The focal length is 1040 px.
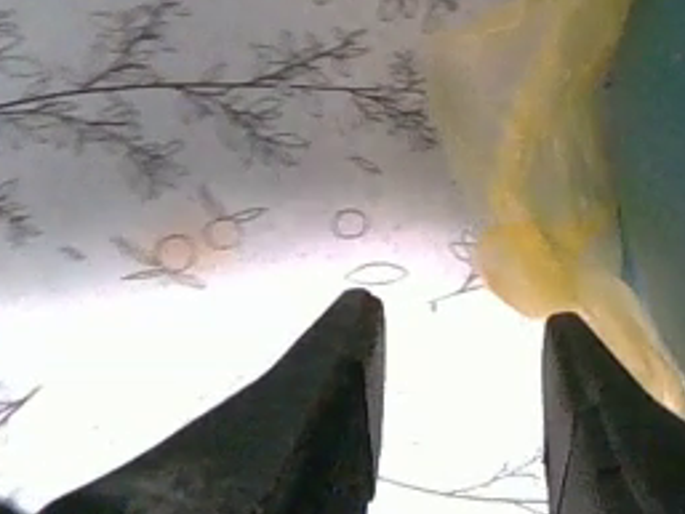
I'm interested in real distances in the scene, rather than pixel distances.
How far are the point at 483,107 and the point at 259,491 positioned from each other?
12.0cm

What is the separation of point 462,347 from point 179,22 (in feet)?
0.268

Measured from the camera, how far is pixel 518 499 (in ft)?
0.716

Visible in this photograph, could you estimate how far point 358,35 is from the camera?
18.4 centimetres

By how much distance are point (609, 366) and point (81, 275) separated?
10.3 centimetres

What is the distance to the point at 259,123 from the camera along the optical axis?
18.5 cm

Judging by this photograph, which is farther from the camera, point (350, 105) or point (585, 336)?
point (350, 105)

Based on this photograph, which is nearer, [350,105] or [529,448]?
[350,105]

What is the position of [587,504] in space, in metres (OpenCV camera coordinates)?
(0.023, 0.023, 0.095)

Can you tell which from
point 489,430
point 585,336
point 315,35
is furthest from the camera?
point 489,430

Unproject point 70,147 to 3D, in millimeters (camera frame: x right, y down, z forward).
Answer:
(-45, -18, 179)

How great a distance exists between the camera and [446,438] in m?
0.211

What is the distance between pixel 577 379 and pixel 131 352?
101 mm

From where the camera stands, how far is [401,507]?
0.213 metres

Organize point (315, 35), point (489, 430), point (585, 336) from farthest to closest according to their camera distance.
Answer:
1. point (489, 430)
2. point (315, 35)
3. point (585, 336)

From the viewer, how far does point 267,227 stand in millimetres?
190

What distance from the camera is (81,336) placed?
0.189 meters

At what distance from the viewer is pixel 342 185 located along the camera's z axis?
191 mm

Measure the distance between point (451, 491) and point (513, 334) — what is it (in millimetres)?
36

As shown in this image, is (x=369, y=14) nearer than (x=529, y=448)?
Yes

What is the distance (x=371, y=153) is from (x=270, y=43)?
0.088 ft

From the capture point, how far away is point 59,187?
181 millimetres

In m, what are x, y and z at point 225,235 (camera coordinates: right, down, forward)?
(-0.020, -0.004, 0.189)
